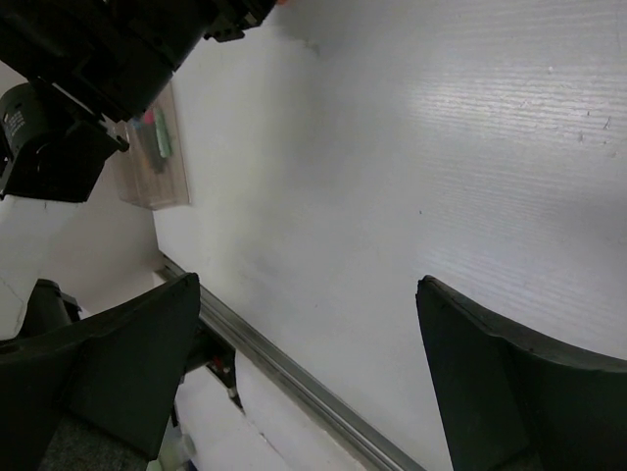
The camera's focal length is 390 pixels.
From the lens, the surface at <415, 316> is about 13.3 in away.
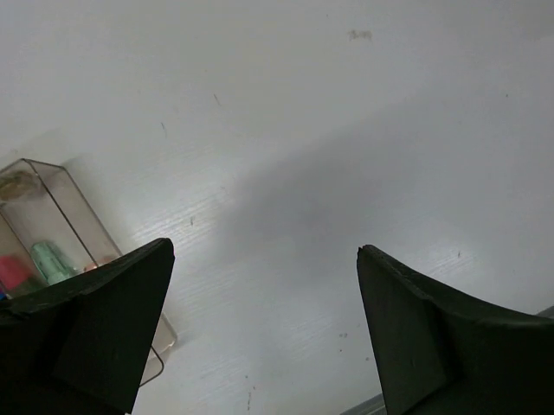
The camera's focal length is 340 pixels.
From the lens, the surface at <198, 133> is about 14.3 in away.
